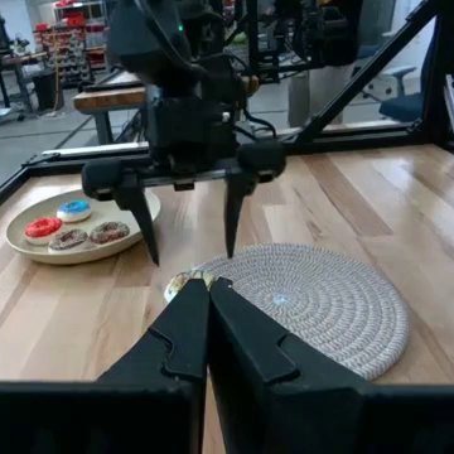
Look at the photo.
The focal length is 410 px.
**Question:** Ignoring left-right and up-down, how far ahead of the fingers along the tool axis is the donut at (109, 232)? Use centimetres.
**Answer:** 37.5 cm or so.

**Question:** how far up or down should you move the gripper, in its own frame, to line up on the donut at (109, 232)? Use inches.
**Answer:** Move the gripper 4.7 in down.

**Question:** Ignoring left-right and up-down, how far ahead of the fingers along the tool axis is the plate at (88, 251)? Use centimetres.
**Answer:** 32.3 cm or so.

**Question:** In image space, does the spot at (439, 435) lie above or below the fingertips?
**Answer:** In the camera image, the spot at (439, 435) is below the fingertips.

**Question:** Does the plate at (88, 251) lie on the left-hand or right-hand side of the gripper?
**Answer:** The answer is left.

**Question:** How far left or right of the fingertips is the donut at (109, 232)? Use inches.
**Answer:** 3.6 in left, approximately.

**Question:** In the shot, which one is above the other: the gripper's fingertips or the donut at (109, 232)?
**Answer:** In the shot, the donut at (109, 232) is above the gripper's fingertips.

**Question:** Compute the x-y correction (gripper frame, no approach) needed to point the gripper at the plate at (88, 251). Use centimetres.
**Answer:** Go 10.7 cm left and 12.2 cm down.

